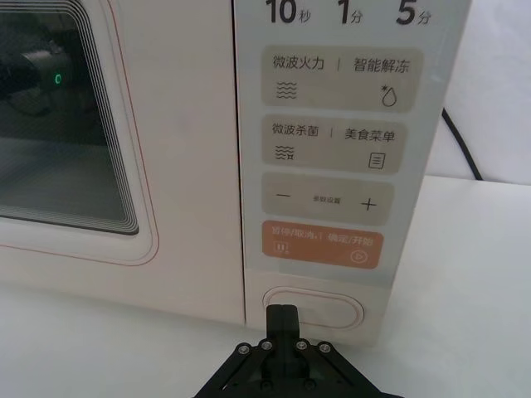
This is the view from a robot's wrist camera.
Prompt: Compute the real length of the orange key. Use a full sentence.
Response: From one end to the other, the orange key is roughly 5.9 centimeters.

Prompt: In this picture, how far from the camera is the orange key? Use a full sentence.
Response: Looking through the camera, the orange key is about 16.3 centimeters away.

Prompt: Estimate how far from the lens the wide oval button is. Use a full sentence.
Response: From where the picture was taken, the wide oval button is about 18.7 centimeters away.

